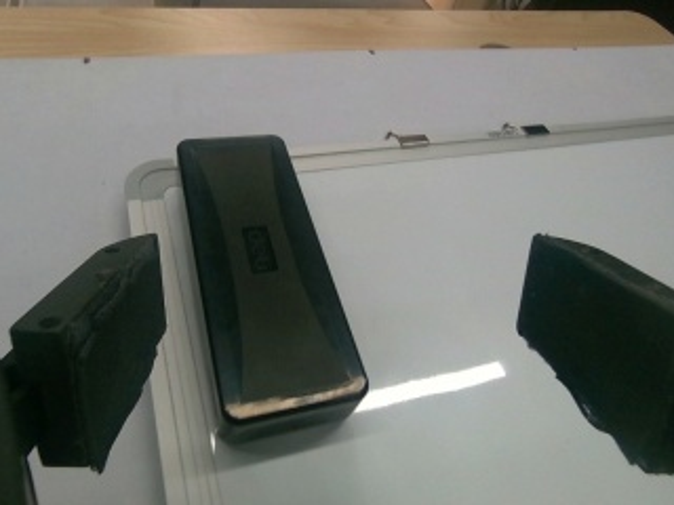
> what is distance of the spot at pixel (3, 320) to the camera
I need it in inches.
about 6.7 inches
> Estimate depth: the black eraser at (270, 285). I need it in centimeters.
about 16.4 centimeters
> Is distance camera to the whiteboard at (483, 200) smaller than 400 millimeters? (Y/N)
Y
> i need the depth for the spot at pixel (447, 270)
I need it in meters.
about 0.228 meters
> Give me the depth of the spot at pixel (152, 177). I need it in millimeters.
about 214 millimeters
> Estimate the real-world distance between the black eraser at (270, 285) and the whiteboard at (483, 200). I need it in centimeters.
about 14.9 centimeters
